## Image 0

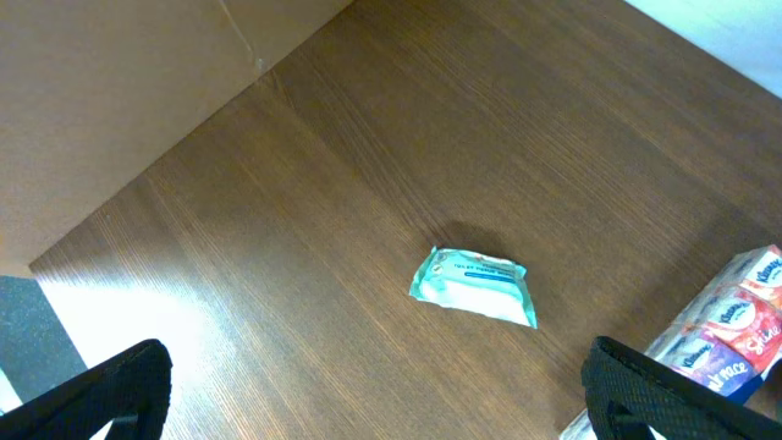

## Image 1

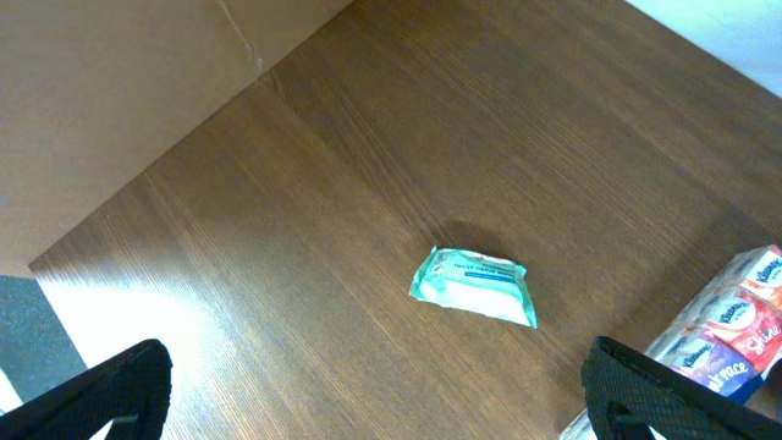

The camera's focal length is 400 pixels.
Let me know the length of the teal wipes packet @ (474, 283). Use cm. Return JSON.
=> {"value_cm": 11.3}
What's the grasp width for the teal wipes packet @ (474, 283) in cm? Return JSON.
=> {"value_cm": 6.0}
